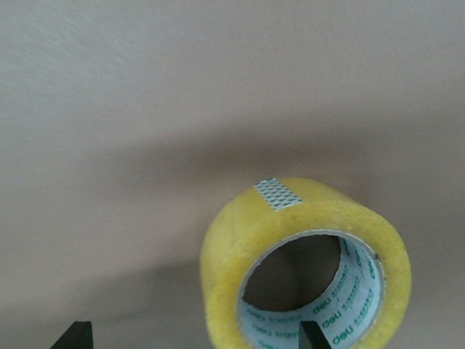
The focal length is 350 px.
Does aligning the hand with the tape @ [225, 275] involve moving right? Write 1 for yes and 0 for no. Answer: 1
